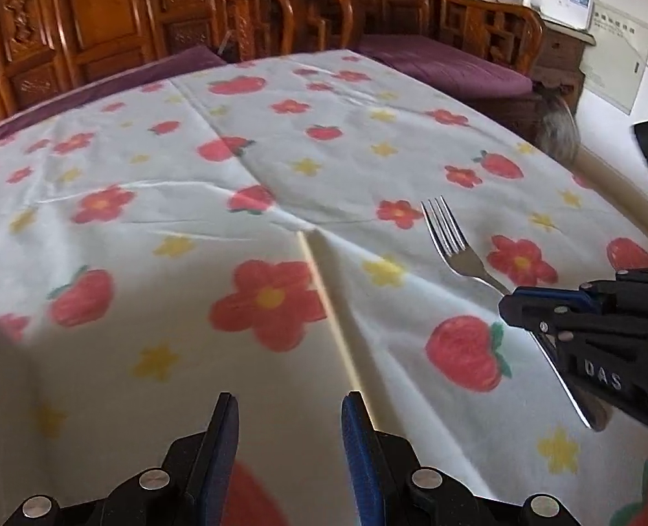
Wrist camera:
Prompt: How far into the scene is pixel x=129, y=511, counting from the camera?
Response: Roughly 58 mm

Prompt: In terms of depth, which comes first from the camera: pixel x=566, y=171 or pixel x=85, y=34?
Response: Pixel x=566, y=171

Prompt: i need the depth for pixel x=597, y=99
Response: Roughly 1318 mm

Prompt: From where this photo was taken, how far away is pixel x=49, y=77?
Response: Roughly 866 mm

